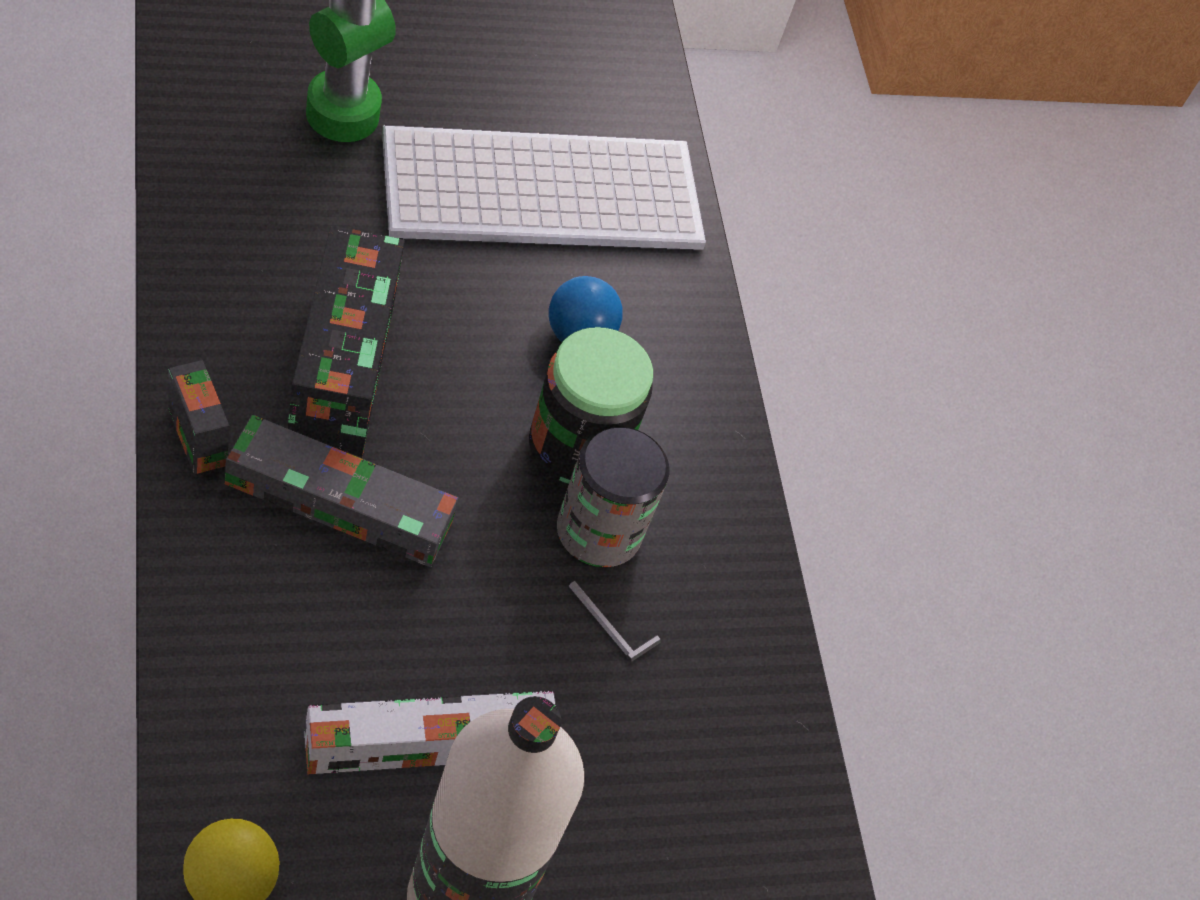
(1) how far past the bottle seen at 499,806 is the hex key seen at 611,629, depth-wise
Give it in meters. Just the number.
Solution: 0.37
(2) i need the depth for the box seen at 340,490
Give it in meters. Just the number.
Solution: 1.46
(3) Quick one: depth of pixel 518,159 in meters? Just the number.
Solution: 1.73
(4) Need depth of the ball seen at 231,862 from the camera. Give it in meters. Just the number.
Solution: 1.25
